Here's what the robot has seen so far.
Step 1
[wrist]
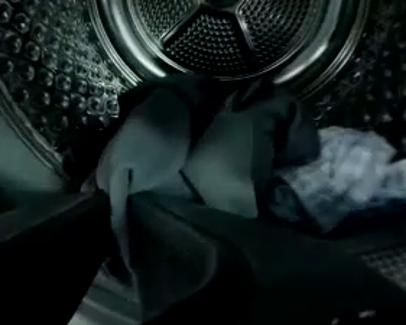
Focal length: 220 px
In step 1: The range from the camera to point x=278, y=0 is 37.8 cm.
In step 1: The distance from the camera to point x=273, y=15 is 39.9 cm.
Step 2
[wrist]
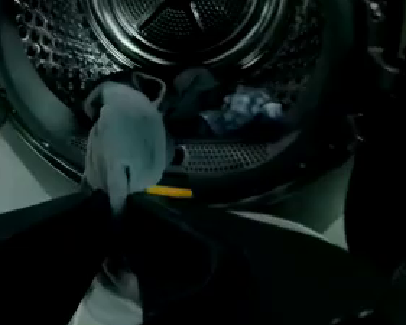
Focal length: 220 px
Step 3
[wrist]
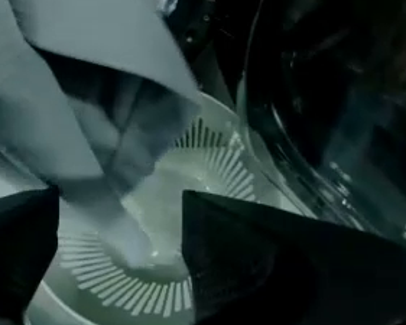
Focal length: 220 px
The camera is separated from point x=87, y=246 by 35.6 cm.
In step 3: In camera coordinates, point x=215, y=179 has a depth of 42.9 cm.
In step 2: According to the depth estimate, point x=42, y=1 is 30.4 cm from the camera.
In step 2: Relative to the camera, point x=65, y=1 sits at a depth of 38.4 cm.
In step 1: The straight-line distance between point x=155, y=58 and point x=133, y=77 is 7.0 cm.
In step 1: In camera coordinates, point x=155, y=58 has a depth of 46.6 cm.
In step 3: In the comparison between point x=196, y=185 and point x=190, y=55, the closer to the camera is point x=190, y=55.
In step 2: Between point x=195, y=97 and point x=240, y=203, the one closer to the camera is point x=240, y=203.
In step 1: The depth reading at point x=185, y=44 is 45.2 cm.
